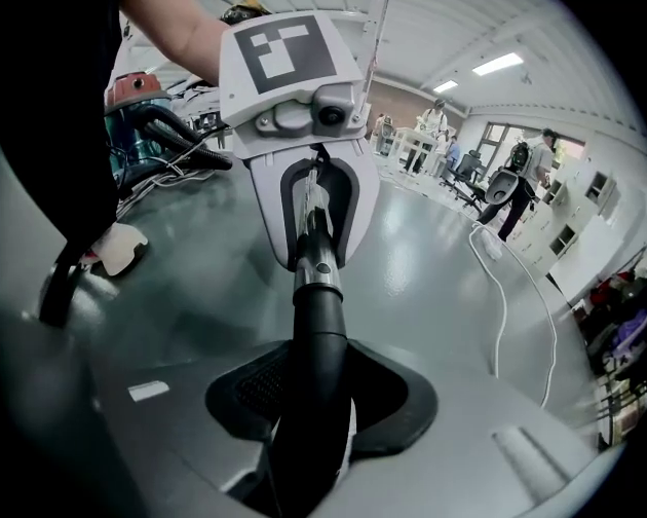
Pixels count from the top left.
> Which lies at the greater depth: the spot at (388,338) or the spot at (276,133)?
the spot at (388,338)
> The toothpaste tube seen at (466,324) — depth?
This image doesn't seem to have a toothpaste tube in it.
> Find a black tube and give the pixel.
(319,345)
